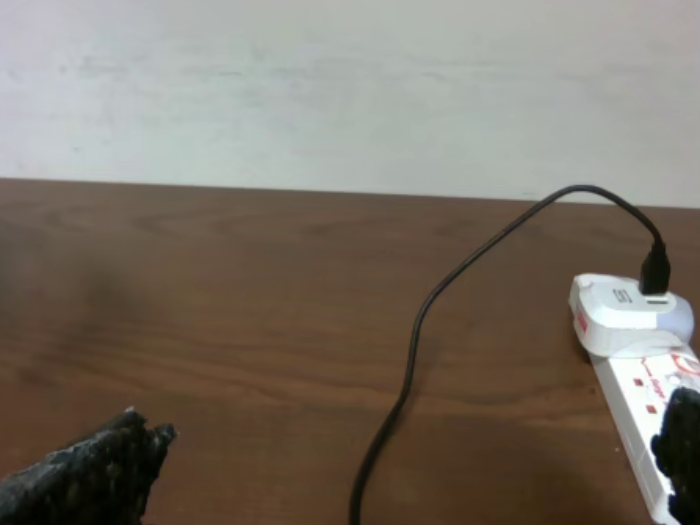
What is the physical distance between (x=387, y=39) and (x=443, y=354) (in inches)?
13.79

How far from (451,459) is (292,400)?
11.1cm

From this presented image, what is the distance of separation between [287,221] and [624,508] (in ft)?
1.379

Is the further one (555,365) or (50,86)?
(50,86)

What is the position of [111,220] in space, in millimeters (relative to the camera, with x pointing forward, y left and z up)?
(591, 266, 47)

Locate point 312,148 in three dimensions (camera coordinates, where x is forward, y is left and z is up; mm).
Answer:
(616, 44, 137)

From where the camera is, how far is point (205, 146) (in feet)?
2.100

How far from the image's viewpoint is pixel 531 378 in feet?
1.128

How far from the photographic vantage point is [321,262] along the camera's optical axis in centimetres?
49.4

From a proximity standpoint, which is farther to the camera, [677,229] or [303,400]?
[677,229]

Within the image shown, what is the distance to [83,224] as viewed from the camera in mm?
582

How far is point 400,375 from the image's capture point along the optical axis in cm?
35.4

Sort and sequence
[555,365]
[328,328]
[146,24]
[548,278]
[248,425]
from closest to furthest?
[248,425]
[555,365]
[328,328]
[548,278]
[146,24]

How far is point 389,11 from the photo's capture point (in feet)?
1.723

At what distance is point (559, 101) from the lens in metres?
0.539

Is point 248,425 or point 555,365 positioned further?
point 555,365

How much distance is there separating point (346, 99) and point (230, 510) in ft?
1.456

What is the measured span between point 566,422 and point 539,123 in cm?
36.4

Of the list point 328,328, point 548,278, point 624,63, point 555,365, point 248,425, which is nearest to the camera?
point 248,425

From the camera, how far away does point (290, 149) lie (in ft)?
2.037

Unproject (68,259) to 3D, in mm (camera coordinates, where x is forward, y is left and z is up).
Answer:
(516, 274, 3)

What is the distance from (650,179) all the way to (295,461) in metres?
0.513

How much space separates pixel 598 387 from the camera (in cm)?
33.1
